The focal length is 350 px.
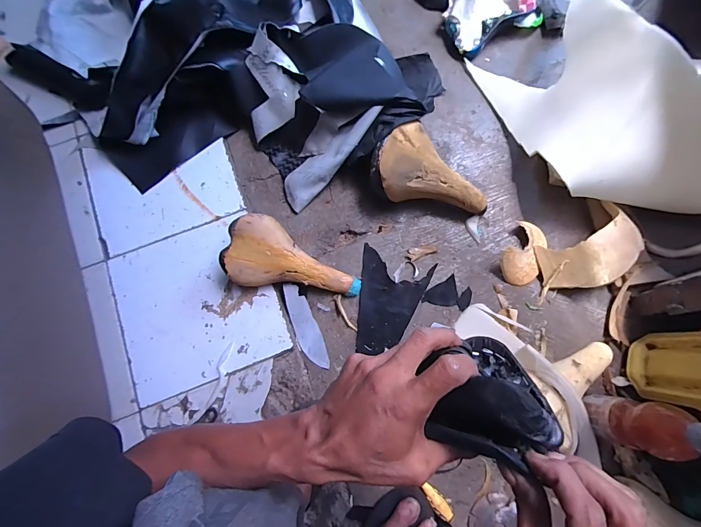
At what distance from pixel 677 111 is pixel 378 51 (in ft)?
1.710

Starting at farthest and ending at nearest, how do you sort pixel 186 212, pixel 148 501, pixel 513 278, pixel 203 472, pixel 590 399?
pixel 186 212, pixel 513 278, pixel 590 399, pixel 203 472, pixel 148 501

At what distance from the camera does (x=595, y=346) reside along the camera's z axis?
602 mm

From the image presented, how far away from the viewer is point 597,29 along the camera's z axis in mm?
619

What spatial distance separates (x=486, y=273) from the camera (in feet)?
2.197

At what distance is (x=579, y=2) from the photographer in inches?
26.39

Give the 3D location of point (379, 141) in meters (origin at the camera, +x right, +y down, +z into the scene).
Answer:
(0.053, -0.225, 0.641)

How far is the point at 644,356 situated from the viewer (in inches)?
23.29

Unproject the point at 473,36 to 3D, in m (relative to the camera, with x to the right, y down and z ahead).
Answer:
(0.274, -0.506, 0.775)

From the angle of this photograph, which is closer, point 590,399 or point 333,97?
point 590,399

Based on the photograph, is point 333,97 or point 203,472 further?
point 333,97

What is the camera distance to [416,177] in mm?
639

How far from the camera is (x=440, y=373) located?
0.252 m

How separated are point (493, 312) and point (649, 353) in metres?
0.256

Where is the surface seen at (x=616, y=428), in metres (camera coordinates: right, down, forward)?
(0.375, 0.232, 0.488)

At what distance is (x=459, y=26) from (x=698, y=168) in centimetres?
53.0

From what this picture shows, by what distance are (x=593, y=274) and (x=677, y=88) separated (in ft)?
1.014

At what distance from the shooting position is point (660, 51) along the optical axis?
1.770 feet

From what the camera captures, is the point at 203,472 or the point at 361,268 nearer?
the point at 203,472

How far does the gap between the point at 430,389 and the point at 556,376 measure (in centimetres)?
40.4

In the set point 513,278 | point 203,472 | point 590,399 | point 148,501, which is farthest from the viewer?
point 513,278

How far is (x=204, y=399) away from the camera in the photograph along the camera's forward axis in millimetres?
615

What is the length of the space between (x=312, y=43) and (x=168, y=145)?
1.199 feet
